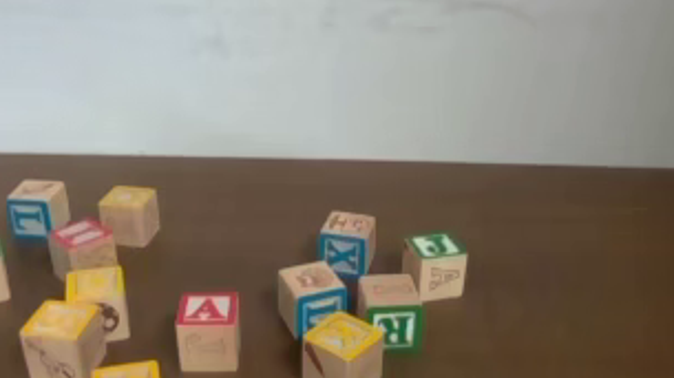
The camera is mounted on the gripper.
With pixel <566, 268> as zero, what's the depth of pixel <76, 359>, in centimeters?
Approximately -12.9 cm.

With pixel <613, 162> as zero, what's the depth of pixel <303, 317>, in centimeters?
Approximately -25.8 cm.

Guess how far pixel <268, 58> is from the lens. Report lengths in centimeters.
Approximately 60.6 cm.

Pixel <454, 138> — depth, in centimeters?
Approximately 63.6 cm.

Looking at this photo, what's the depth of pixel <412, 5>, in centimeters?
Approximately 58.9 cm.

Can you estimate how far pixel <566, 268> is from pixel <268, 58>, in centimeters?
Approximately 29.4 cm.

